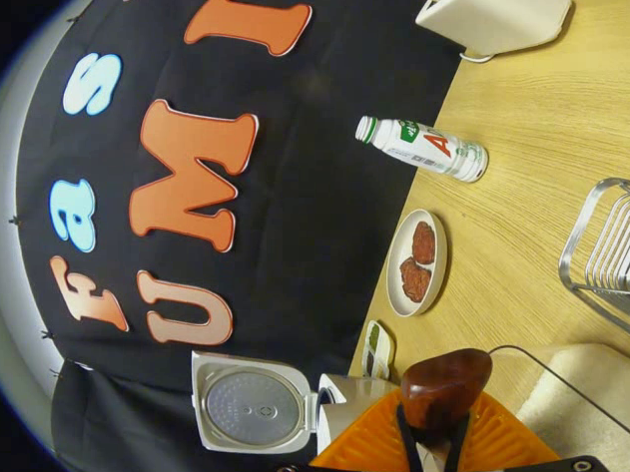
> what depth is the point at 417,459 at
0.07 m
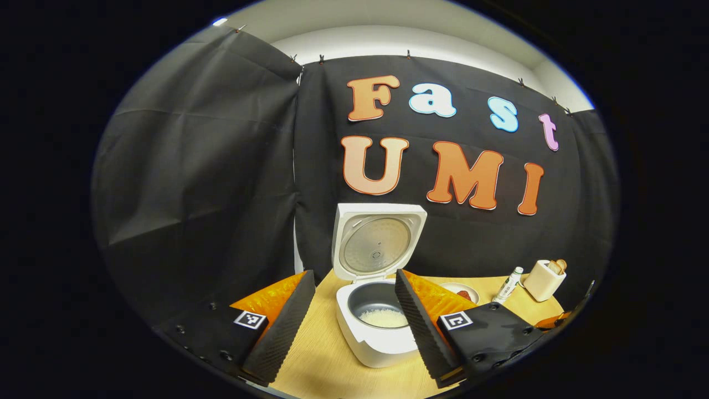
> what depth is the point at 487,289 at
0.53 m
